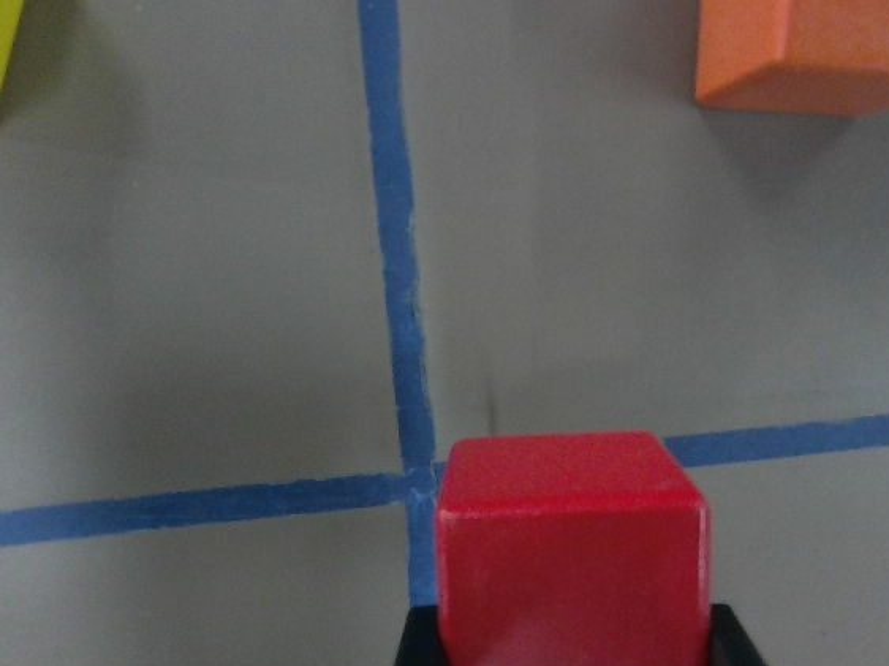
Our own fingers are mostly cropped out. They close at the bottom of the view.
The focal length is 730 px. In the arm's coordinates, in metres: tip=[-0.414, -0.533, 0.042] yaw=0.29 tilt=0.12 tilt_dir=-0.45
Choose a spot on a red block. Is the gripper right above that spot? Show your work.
Red block: at (575, 537)
Where the gripper would land: (567, 644)
Error right in the picture ≈ -0.002 m
Error up in the picture ≈ 0.033 m
Picture right, in the arm's axes = (cos(yaw), sin(yaw)) = (cos(0.29), sin(0.29)) = (0.958, 0.286)
Picture up, in the arm's axes = (-sin(yaw), cos(yaw)) = (-0.286, 0.958)
Move = error right × picture right + error up × picture up = -0.002 × (0.958, 0.286) + 0.033 × (-0.286, 0.958) = (-0.011, 0.031) m
New position = tip + move = (-0.414, -0.533) + (-0.011, 0.031) = (-0.425, -0.502) m
Distance to move = √((-0.011)² + 0.031²) = 0.033 m
Lined up (within 0.02 m)? 0.033 ≥ 0.02, so no
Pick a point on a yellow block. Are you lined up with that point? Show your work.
Yellow block: at (5, 38)
Where the gripper would land: (567, 644)
Error right in the picture ≈ -0.124 m
Error up in the picture ≈ 0.134 m
Picture right, in the arm's axes = (cos(yaw), sin(yaw)) = (cos(0.29), sin(0.29)) = (0.958, 0.286)
Picture up, in the arm's axes = (-sin(yaw), cos(yaw)) = (-0.286, 0.958)
Move = error right × picture right + error up × picture up = -0.124 × (0.958, 0.286) + 0.134 × (-0.286, 0.958) = (-0.157, 0.093) m
New position = tip + move = (-0.414, -0.533) + (-0.157, 0.093) = (-0.571, -0.440) m
Distance to move = √((-0.157)² + 0.093²) = 0.182 m
Lined up (within 0.02 m)? 0.182 ≥ 0.02, so no
